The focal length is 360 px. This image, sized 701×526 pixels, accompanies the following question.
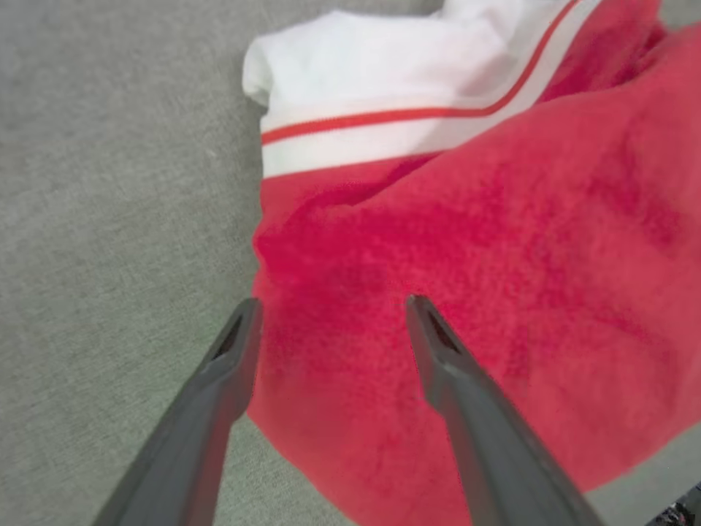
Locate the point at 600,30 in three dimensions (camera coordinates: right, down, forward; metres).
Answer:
(0.103, -0.095, 0.142)

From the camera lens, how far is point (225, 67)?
4.99 inches

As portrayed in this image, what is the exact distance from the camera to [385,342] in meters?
0.13

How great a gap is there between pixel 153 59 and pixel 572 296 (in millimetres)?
182

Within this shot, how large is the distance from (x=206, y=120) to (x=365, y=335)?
0.315ft

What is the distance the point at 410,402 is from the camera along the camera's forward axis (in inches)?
5.16

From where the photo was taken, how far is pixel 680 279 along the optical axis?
14.8cm

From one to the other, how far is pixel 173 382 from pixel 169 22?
13.3 centimetres

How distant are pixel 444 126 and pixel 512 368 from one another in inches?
3.84

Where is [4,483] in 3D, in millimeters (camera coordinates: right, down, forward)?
(-131, 84, 126)

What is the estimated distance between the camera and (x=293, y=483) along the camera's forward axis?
5.62 inches

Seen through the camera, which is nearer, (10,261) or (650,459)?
(10,261)

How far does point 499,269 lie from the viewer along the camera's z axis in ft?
0.45

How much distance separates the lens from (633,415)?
0.485ft

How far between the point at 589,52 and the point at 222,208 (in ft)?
0.52

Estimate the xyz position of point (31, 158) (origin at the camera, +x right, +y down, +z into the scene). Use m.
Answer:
(-0.114, -0.038, 0.120)

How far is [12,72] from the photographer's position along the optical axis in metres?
0.12

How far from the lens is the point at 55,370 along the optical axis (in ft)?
0.41

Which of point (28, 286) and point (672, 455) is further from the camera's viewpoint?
point (672, 455)

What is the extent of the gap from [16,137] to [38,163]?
13 millimetres
